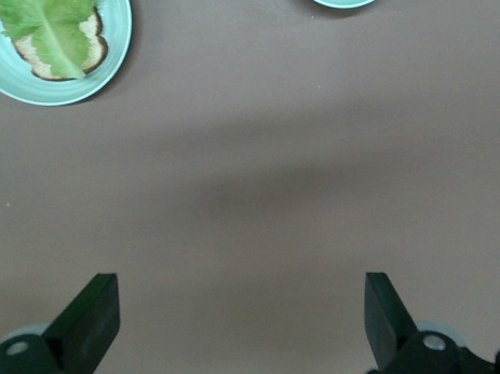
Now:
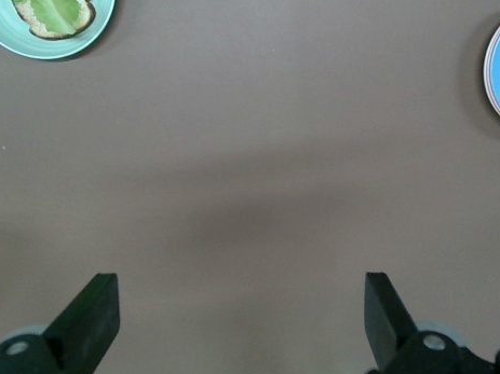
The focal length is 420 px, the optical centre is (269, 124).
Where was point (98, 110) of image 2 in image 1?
[115, 160]
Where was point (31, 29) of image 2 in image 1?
[34, 70]
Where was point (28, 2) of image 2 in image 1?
[29, 39]
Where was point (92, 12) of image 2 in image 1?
[104, 48]
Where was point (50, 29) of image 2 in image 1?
[55, 73]
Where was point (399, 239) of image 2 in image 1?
[465, 299]
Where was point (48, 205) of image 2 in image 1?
[61, 268]
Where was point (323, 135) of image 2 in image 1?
[378, 183]
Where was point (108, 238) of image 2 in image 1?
[131, 304]
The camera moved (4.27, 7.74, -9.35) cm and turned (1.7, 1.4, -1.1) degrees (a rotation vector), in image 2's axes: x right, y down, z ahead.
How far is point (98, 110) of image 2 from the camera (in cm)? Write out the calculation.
Match in image 1: (115, 160)
Lens distortion: small
Corrected for the turn = (115, 160) rotated by (-1.7, -1.4, 1.1) degrees = (102, 170)
Disparity in y = 170 - 110 = 60 px
Pixels from centre = 170 - 124 = 46 px
Depth = (focal length * move down - pixels from centre * move ahead) / disparity = (420 * 7.74 - 46 * (-9.35)) / 60 = (3250.8 - (-430.1)) / 60 = 3680.9 / 60 = 61.3 cm
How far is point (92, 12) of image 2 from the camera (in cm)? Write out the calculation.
Match in image 1: (104, 48)
Lens distortion: small
Corrected for the turn = (104, 48) rotated by (-1.7, -1.4, 1.1) degrees = (94, 57)
Disparity in y = 57 - 12 = 45 px
Pixels from centre = 57 - 124 = -67 px
Depth = (focal length * move down - pixels from centre * move ahead) / disparity = (420 * 7.74 - (-67) * (-9.35)) / 45 = (3250.8 - 626.45) / 45 = 2624.35 / 45 = 58.3 cm
